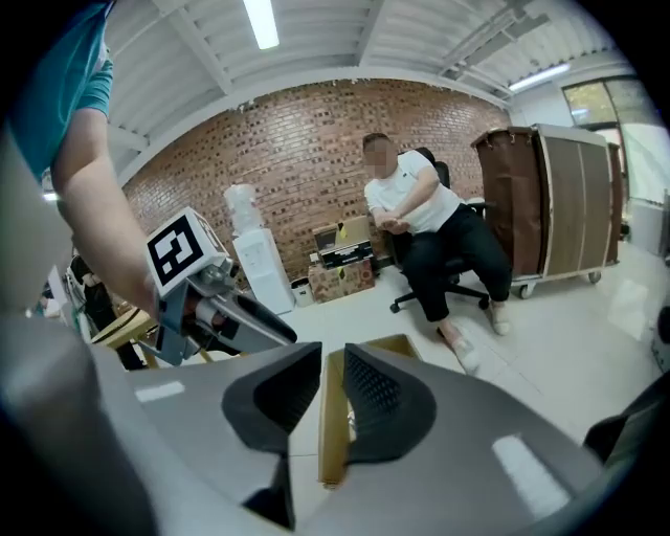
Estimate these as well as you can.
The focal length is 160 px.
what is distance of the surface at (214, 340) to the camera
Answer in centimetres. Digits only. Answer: 14.5
